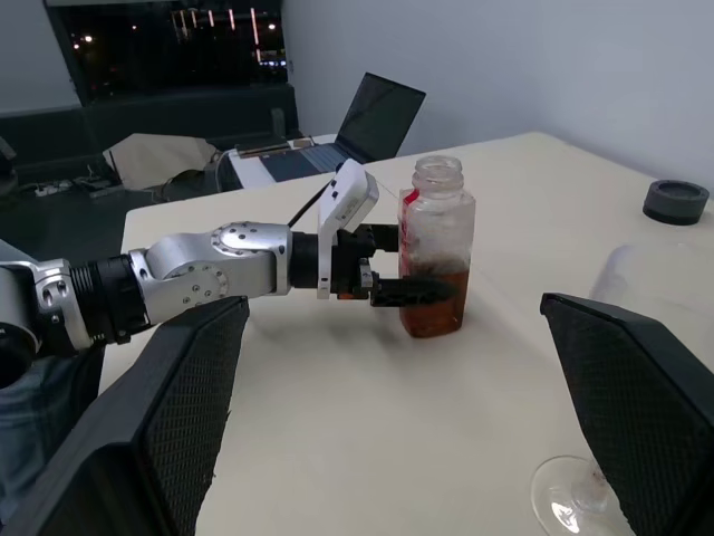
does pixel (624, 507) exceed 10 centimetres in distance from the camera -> no
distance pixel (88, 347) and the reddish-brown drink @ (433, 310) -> about 26.6 centimetres
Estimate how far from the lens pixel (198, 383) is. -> about 7.2 centimetres
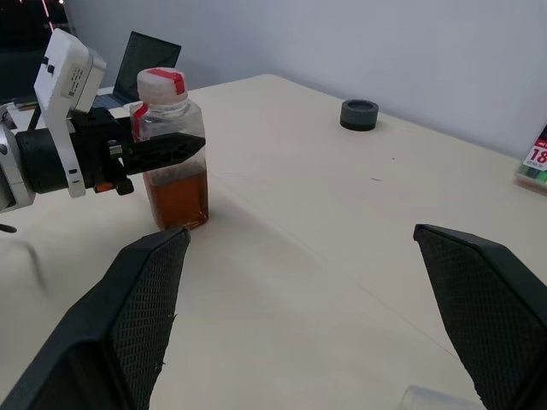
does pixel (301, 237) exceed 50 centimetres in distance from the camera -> no
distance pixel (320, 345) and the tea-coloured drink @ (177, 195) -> about 18.5 centimetres
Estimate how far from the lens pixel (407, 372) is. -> about 22.8 centimetres
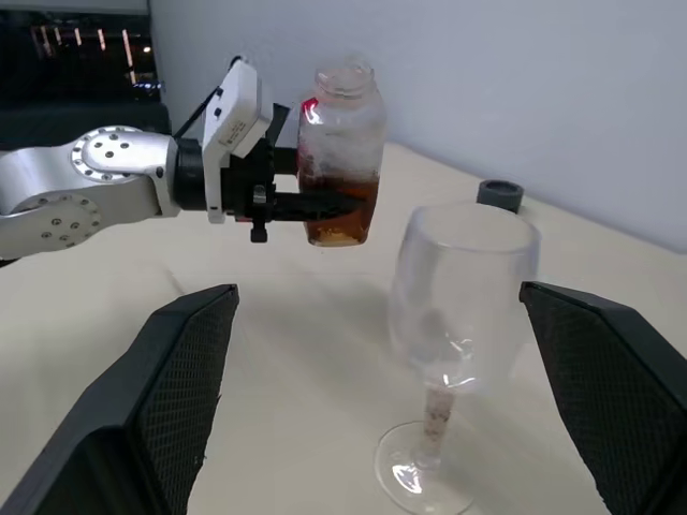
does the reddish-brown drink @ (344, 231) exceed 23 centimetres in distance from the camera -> yes
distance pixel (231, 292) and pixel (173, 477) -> about 4.1 centimetres
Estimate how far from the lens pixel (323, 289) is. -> about 43.5 centimetres
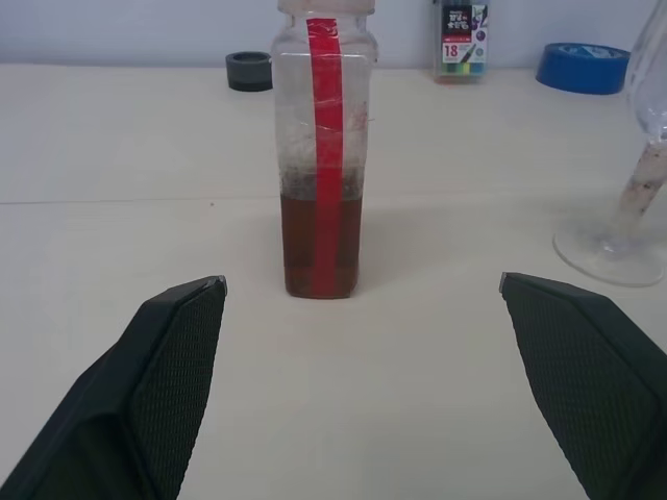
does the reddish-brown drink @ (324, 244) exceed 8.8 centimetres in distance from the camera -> yes
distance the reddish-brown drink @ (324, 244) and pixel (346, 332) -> about 4.8 centimetres
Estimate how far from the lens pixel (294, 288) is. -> about 23.3 centimetres
